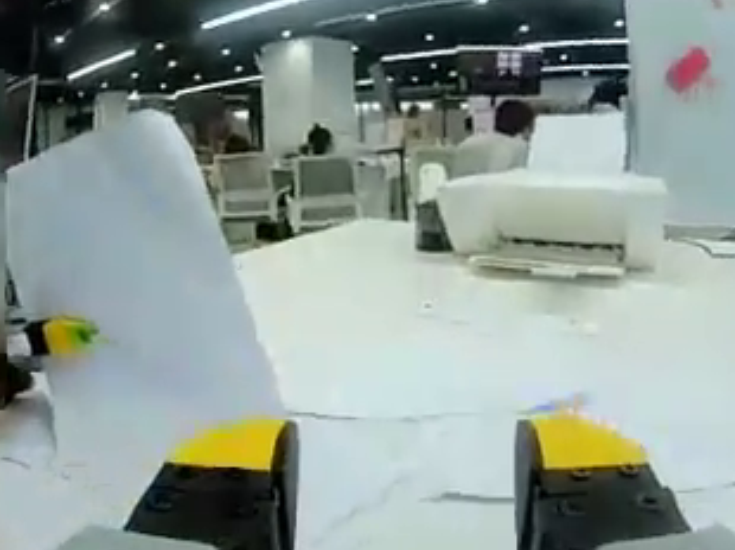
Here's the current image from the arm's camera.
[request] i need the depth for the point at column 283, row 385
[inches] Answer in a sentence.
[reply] From the viewpoint of this photo, the point at column 283, row 385 is 19.2 inches away.
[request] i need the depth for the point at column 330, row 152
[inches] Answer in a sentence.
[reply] From the viewpoint of this photo, the point at column 330, row 152 is 134.0 inches away.
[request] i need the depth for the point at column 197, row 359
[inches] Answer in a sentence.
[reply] From the viewpoint of this photo, the point at column 197, row 359 is 16.0 inches away.
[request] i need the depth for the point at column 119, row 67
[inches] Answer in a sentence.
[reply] From the viewpoint of this photo, the point at column 119, row 67 is 192.5 inches away.
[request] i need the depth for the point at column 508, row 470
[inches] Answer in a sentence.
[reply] From the viewpoint of this photo, the point at column 508, row 470 is 13.3 inches away.
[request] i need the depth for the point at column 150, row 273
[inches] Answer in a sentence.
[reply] From the viewpoint of this photo, the point at column 150, row 273 is 15.6 inches away.
